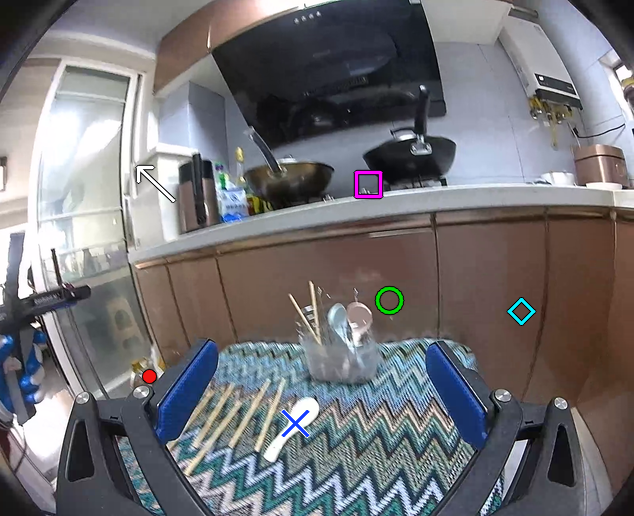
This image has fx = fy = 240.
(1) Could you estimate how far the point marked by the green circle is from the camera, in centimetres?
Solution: 53.5 cm
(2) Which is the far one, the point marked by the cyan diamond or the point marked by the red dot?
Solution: the point marked by the red dot
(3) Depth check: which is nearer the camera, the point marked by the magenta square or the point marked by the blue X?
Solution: the point marked by the blue X
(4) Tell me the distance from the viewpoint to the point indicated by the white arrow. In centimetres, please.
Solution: 72.4 cm
